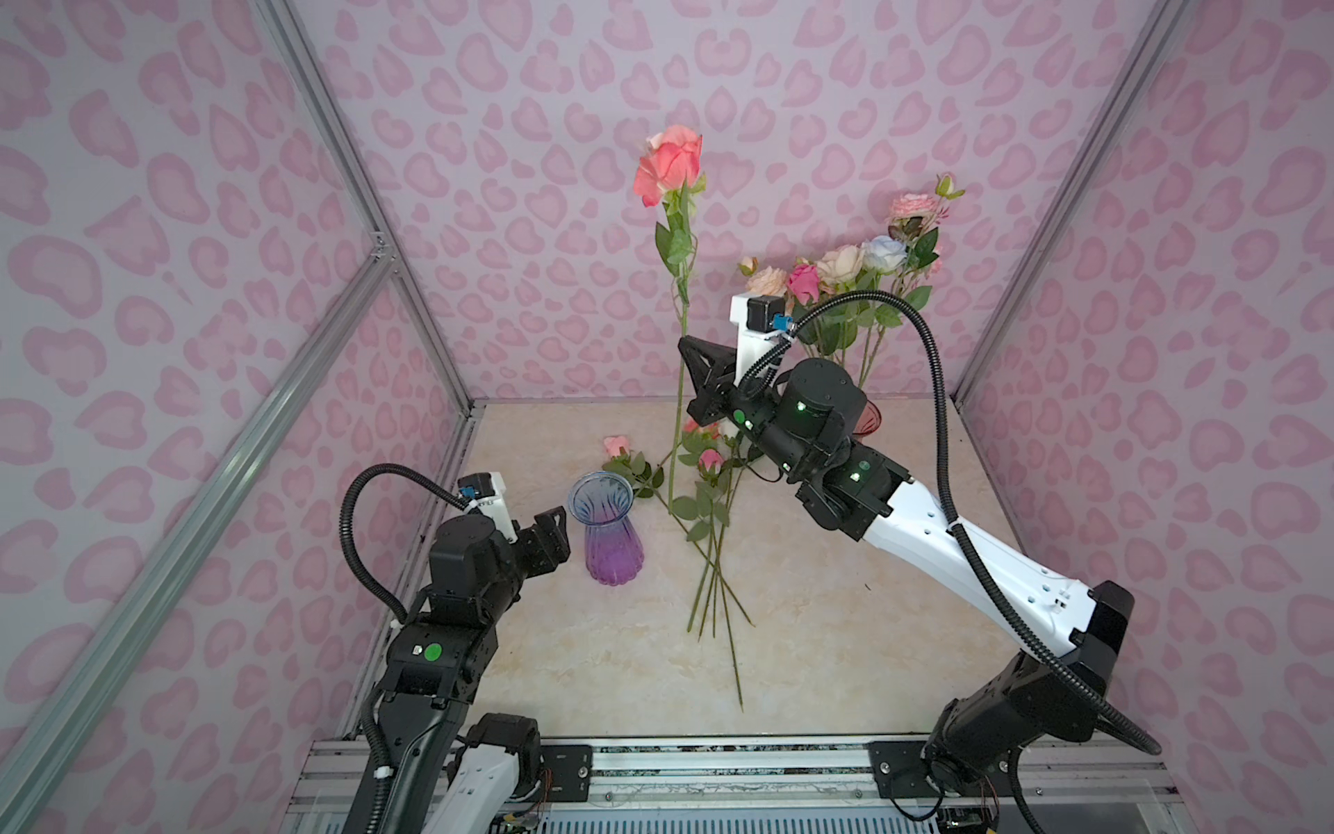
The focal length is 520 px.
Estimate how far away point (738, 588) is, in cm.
93.2
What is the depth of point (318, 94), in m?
0.759
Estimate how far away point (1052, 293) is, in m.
0.972
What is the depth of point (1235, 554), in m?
0.662
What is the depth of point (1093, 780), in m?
0.743
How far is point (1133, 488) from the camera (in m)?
0.810
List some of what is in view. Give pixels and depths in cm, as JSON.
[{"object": "cream white rose stem", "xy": [838, 266], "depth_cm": 79.9}, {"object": "purple blue glass vase", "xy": [601, 500], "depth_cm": 85.0}, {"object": "aluminium diagonal frame bar", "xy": [304, 349], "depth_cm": 75.8}, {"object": "aluminium base rail", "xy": [809, 783], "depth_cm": 74.1}]
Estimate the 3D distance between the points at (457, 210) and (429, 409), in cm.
42.9
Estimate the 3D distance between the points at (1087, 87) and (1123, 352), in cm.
40.5
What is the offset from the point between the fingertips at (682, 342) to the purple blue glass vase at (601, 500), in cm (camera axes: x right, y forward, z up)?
-13.4, 23.8, -21.2
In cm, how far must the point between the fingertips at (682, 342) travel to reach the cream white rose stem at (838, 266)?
34.0
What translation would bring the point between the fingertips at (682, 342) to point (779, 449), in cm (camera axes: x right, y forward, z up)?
9.9, -8.8, -12.5
